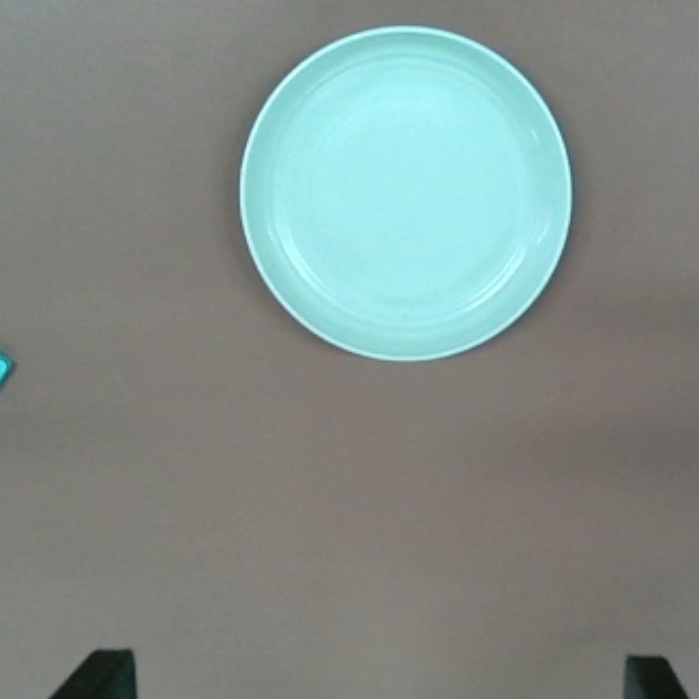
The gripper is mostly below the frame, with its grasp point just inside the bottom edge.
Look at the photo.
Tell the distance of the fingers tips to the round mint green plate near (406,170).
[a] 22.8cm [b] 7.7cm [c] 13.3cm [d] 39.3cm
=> d
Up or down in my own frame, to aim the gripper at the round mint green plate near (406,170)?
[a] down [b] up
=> b
